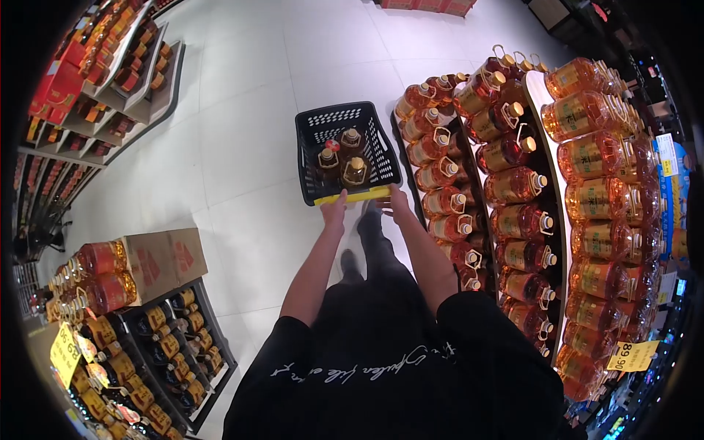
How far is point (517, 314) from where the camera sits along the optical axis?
90.1 centimetres

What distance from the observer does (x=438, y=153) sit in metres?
1.149

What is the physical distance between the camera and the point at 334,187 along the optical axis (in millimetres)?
1423

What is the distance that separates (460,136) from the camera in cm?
114.8

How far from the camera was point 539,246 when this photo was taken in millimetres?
783

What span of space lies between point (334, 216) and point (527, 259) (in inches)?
33.44

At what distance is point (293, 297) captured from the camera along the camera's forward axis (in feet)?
1.402

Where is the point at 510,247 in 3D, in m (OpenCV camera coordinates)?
(0.723, 0.111, 0.900)

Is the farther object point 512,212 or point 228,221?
point 228,221

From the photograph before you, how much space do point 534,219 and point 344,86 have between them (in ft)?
5.218

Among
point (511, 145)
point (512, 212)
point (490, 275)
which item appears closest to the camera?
point (511, 145)

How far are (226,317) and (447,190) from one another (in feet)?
5.668

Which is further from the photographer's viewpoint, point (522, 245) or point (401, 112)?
point (401, 112)

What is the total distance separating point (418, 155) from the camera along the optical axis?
1.282 metres

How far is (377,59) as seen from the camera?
1554 mm

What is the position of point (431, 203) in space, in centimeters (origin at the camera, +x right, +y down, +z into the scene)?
(42.8, -11.7, 127.6)

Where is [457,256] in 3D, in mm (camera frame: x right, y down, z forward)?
(559, 183, 1186)

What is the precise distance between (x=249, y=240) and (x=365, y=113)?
110.5cm

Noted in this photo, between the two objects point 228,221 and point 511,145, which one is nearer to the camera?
point 511,145

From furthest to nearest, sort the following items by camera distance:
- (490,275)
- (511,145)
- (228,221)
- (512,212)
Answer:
(228,221), (490,275), (512,212), (511,145)

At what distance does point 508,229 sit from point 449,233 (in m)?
0.372

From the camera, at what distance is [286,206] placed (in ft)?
4.703

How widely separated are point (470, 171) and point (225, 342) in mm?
2092
